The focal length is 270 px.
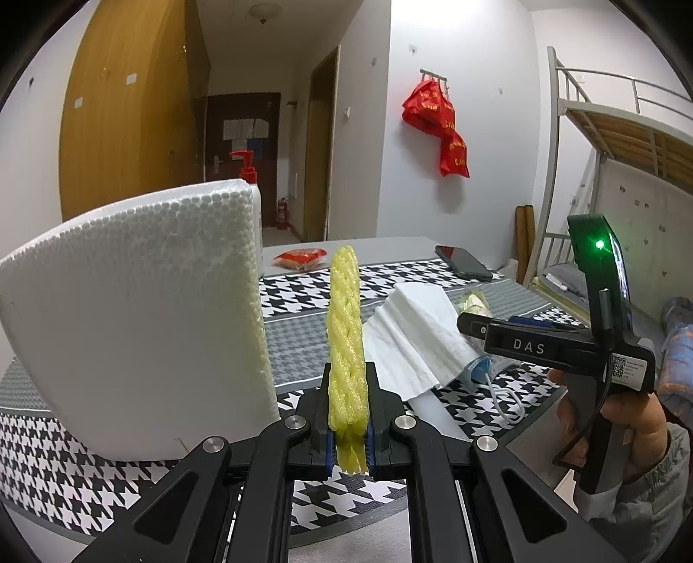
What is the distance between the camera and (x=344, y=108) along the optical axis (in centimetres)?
156.3

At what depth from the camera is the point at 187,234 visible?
8.6 centimetres

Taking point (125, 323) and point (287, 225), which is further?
point (287, 225)

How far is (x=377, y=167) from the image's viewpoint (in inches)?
53.33

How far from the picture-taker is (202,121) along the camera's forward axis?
2465 millimetres

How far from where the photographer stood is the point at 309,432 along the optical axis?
0.236 feet

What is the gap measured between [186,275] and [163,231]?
0.067ft

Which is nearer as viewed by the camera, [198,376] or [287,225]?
[198,376]

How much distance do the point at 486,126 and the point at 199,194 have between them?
2039mm

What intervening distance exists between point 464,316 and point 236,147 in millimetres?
3903

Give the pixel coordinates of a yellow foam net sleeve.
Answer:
(344, 312)

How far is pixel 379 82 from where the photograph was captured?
1.13m

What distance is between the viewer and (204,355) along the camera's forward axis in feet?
0.36

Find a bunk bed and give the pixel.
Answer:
(607, 130)

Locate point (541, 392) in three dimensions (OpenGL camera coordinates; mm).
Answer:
(198, -93, -210)

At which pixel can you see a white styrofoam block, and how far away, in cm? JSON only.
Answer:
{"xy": [139, 325], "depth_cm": 9.1}

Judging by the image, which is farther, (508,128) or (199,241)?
(508,128)

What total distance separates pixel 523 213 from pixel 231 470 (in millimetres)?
2519

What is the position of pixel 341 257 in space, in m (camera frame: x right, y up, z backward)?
(-0.004, 0.023, -0.139)

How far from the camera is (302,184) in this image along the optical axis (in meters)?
2.76
